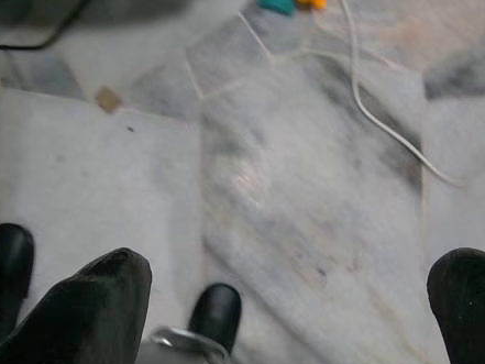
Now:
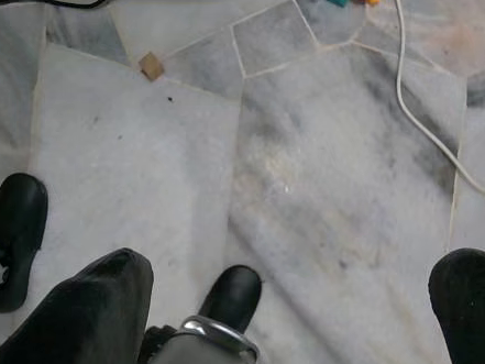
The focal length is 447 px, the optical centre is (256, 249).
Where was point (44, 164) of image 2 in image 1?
[15, 209]
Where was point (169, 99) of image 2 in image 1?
[130, 129]
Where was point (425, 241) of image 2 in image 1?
[400, 238]
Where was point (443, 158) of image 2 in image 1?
[408, 154]
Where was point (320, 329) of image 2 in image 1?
[307, 338]
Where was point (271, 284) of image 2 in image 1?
[253, 299]
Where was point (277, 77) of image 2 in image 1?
[234, 94]
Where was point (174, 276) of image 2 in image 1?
[156, 303]
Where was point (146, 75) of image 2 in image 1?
[104, 108]
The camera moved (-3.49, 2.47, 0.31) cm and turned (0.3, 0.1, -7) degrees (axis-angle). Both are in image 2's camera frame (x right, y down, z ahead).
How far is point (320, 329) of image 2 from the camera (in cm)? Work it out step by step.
In image 1: (307, 338)
Lens distortion: small
With the camera's turn undone = (307, 338) rotated by (-0.3, -0.1, 7) degrees = (295, 346)
Parallax in x = 295 - 320 = -25 px
Pixels from centre = 295 - 256 = 39 px
Depth = (focal length * move right - pixels from centre * move ahead) / parallax = (447 * (-3.49) - 39 * 0.31) / (-25) = (-1560.03 - 12.09) / (-25) = -1572.12 / (-25) = 62.9 cm
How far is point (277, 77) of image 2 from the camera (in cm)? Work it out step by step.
In image 1: (234, 94)
Lens distortion: small
With the camera's turn undone = (234, 94) rotated by (-0.3, -0.1, 7) degrees = (252, 95)
Parallax in x = 252 - 277 = -25 px
Pixels from centre = 252 - 256 = -4 px
Depth = (focal length * move right - pixels from centre * move ahead) / parallax = (447 * (-3.49) - (-4) * 0.31) / (-25) = (-1560.03 - (-1.24)) / (-25) = -1558.79 / (-25) = 62.4 cm
